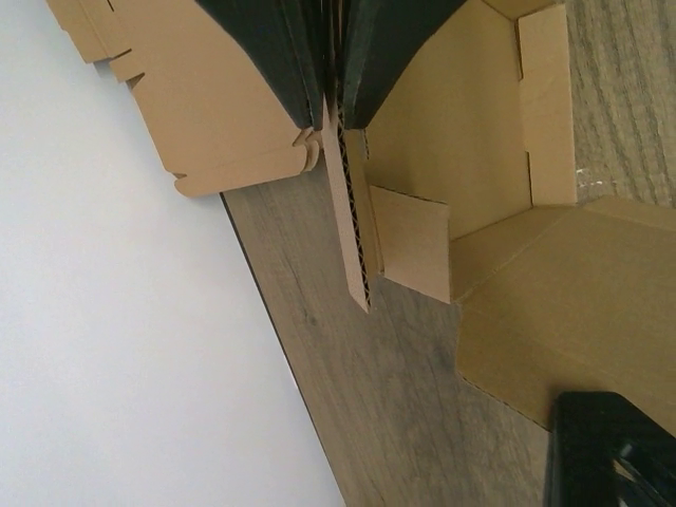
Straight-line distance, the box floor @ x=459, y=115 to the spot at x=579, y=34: 15.2 cm.
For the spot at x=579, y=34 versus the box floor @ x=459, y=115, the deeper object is the spot at x=579, y=34.
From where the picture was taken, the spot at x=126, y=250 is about 51.2 cm away.
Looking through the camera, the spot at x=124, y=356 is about 49.7 cm away.
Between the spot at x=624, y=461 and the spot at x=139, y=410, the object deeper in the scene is the spot at x=139, y=410.
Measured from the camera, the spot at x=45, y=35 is 47.5 cm away.
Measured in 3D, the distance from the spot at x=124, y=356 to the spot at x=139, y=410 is 7.0 cm.
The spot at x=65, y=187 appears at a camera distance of 47.2 cm.
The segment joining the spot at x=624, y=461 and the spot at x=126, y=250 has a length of 53.8 cm.
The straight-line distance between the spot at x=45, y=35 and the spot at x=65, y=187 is 17.9 cm.
